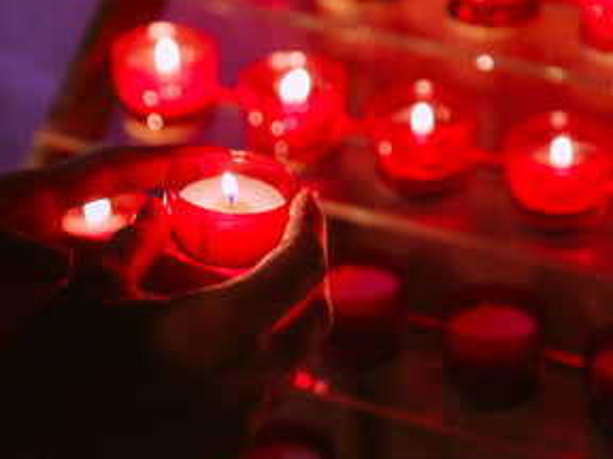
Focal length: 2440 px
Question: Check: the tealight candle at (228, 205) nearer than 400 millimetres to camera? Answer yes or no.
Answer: no

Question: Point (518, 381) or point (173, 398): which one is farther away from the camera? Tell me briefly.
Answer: Comparing point (518, 381) with point (173, 398), the object at greater depth is point (518, 381).

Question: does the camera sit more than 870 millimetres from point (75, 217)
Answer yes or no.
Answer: yes

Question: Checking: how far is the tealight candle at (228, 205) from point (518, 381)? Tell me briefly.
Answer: Going straight from the tealight candle at (228, 205) to point (518, 381) covers 257 millimetres.

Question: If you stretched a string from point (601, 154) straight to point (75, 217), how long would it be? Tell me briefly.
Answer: The 3D distance between point (601, 154) and point (75, 217) comes to 284 millimetres.

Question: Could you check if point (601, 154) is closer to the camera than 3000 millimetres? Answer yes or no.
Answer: yes

